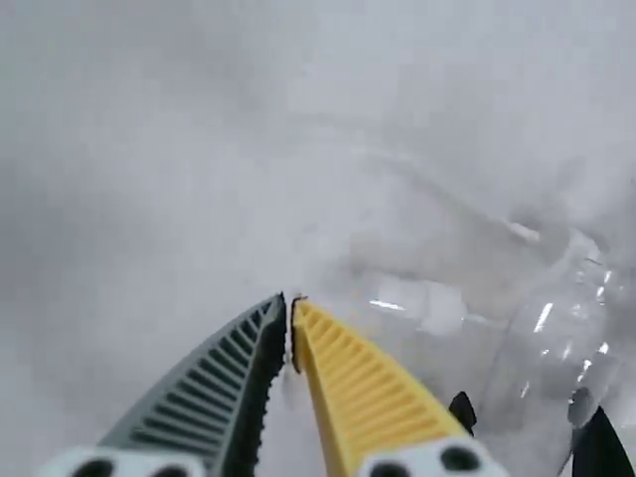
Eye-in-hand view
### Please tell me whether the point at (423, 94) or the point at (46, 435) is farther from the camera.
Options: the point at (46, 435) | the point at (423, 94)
the point at (46, 435)

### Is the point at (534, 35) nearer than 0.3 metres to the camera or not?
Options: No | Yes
Yes

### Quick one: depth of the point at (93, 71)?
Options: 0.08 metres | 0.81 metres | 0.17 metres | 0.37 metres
0.17 metres

